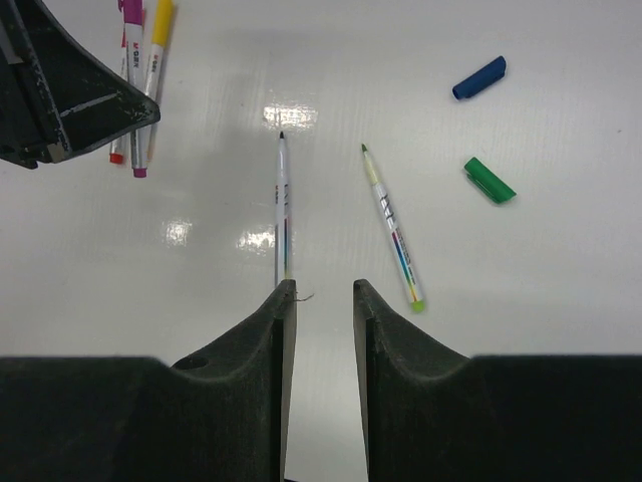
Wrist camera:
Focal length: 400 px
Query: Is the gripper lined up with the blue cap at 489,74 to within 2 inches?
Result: no
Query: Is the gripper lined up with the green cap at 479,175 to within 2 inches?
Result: no
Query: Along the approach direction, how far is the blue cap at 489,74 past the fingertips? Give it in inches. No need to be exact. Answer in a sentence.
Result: In the gripper's forward direction, the gap from the tips to the blue cap at 489,74 measures 8 inches.
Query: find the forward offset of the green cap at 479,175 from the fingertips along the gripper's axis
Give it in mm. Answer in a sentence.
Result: The remaining forward travel before the fingers are even with the green cap at 479,175 is 142 millimetres.
